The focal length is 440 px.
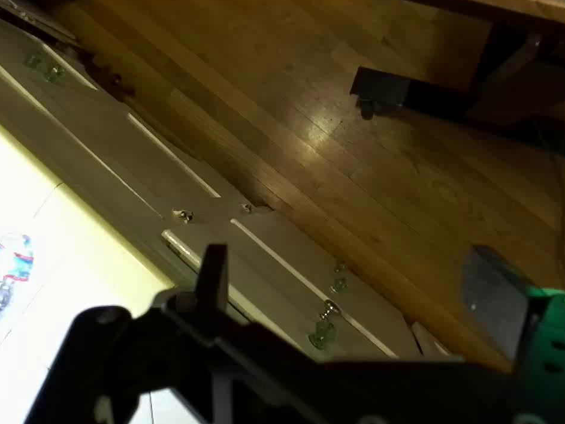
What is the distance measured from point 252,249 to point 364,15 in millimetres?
854

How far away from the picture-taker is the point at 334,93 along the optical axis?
1286 mm

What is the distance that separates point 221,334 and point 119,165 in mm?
588

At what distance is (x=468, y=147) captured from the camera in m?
1.225

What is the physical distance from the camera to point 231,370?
9.0 centimetres

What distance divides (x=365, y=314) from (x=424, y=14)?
84.0 cm

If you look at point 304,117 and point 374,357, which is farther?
point 304,117

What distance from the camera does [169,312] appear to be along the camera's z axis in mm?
110

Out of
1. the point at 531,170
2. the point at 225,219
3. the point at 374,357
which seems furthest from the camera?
the point at 531,170

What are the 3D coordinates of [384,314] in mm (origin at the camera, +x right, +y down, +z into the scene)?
(248, 251, 1087)

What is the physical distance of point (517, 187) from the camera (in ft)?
3.980

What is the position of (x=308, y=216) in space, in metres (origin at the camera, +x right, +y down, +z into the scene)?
(0.076, 0.013, 1.325)

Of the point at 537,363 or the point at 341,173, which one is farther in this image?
the point at 341,173

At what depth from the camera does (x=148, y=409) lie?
426 mm

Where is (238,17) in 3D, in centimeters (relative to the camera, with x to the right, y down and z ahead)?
(-13.5, -58.9, 132.9)

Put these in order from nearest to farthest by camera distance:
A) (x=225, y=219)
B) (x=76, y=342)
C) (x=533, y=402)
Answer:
1. (x=533, y=402)
2. (x=76, y=342)
3. (x=225, y=219)

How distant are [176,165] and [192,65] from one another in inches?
21.70

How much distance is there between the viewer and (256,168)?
4.410 ft

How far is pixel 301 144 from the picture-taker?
1316mm

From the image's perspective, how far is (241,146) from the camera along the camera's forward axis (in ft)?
4.422

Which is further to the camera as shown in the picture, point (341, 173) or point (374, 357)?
point (341, 173)

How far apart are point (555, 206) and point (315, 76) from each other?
2.420ft

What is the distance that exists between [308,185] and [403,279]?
1.276 feet
